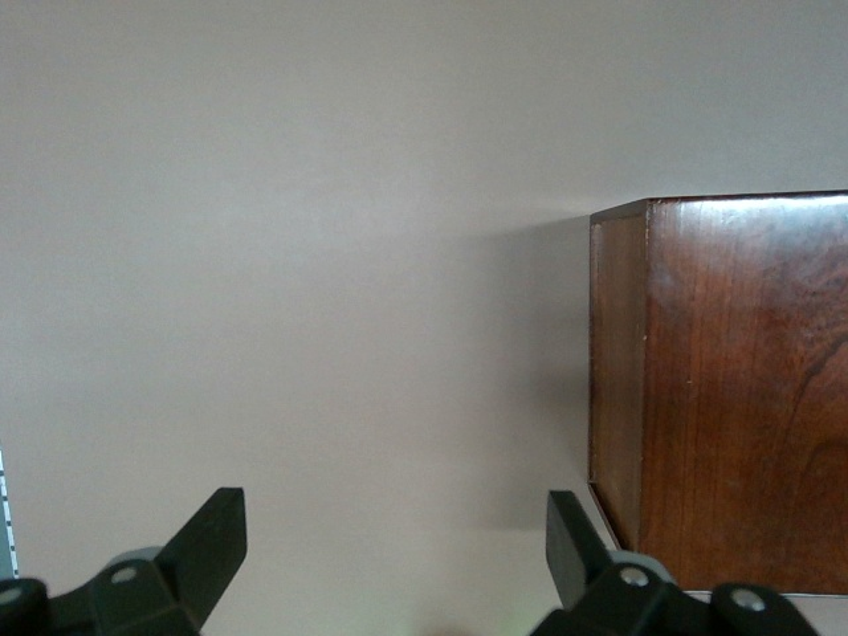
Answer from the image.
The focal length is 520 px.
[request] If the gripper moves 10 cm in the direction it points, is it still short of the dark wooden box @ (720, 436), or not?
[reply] yes
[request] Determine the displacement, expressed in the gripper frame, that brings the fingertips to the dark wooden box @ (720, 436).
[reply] Shift 256 mm to the right, 56 mm down and 262 mm forward.
